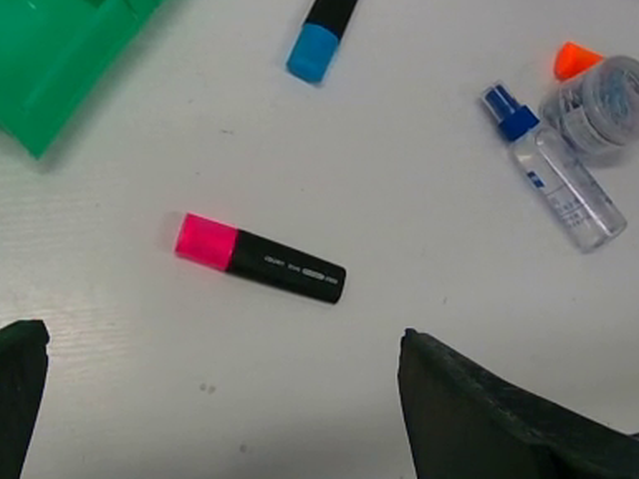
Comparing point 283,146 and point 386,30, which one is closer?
point 283,146

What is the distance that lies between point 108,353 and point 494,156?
0.29m

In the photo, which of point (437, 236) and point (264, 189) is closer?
point (264, 189)

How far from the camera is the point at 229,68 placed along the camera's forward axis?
42.5 centimetres

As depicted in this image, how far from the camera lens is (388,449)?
15.61 inches

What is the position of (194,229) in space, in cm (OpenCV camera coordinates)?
(-7.3, -0.6, 37.6)

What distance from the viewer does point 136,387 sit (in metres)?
0.36

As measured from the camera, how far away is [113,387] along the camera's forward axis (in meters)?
0.35

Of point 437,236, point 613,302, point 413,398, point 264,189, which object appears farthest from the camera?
point 613,302

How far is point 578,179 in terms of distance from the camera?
0.46m

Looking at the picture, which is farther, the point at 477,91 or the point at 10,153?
the point at 477,91

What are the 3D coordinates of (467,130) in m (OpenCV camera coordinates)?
(0.101, -0.075, 0.469)

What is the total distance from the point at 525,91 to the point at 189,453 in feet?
1.13

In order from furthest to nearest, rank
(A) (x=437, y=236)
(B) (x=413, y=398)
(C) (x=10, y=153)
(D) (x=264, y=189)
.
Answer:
(A) (x=437, y=236)
(D) (x=264, y=189)
(C) (x=10, y=153)
(B) (x=413, y=398)

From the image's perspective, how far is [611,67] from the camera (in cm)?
45.4

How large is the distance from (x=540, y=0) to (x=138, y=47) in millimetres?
306

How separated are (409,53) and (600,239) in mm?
181

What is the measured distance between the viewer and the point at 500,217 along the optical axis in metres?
0.46

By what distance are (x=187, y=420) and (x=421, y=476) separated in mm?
258

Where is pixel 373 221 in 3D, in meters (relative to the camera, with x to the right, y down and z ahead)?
(0.034, -0.011, 0.430)

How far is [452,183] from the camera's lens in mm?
455

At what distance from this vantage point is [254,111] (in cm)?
42.3

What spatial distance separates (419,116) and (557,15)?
15.1 cm
